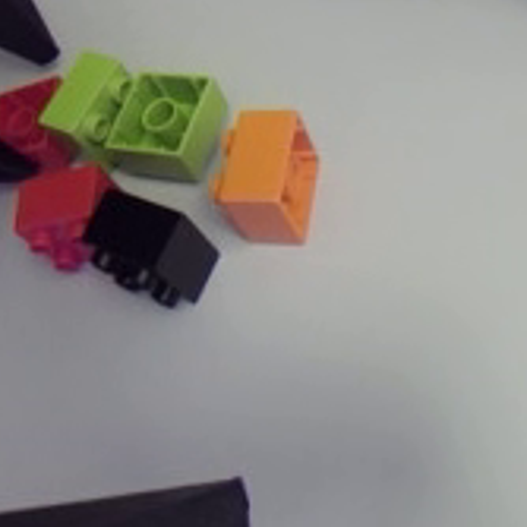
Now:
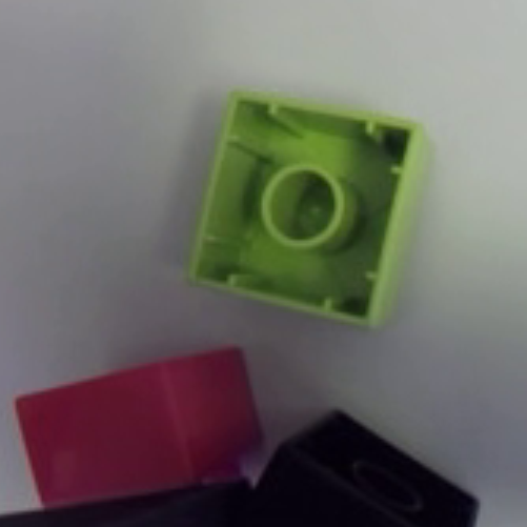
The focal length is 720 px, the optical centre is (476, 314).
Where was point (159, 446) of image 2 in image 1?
[77, 193]
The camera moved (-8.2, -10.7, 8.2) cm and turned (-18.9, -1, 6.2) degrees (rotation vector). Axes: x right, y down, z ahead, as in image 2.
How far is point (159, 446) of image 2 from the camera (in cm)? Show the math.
Same point in image 1: (77, 193)
Lens distortion: too large to triangulate
Depth ≈ 9.8 cm
